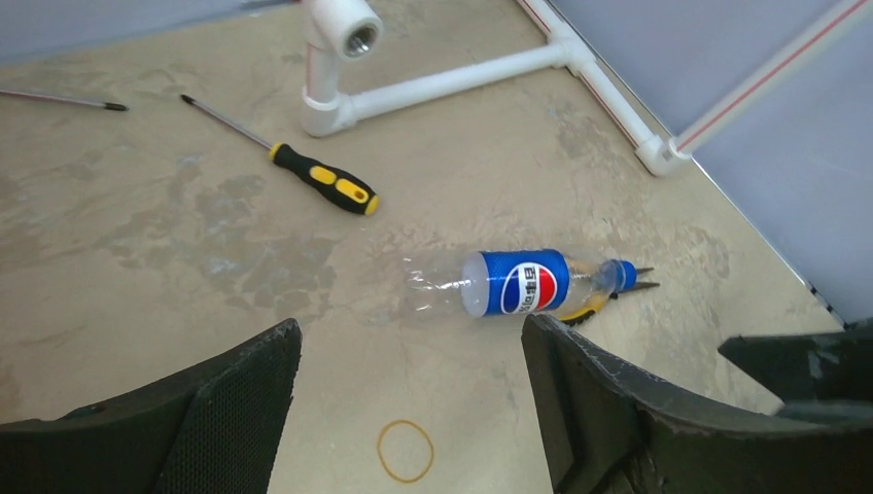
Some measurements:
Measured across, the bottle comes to 5.2 centimetres.
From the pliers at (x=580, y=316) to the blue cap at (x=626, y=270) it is 6.4 centimetres.
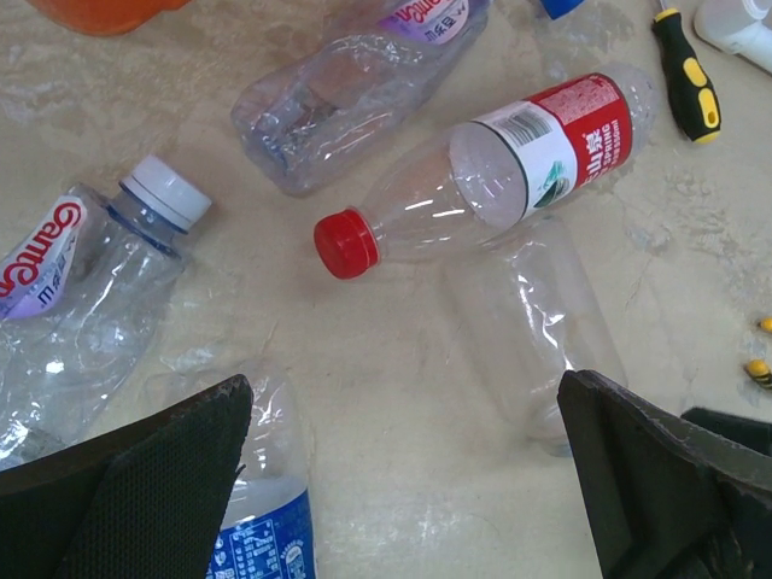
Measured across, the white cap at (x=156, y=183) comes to 1.8 centimetres.
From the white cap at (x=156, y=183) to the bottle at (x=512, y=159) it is 16.4 centimetres.
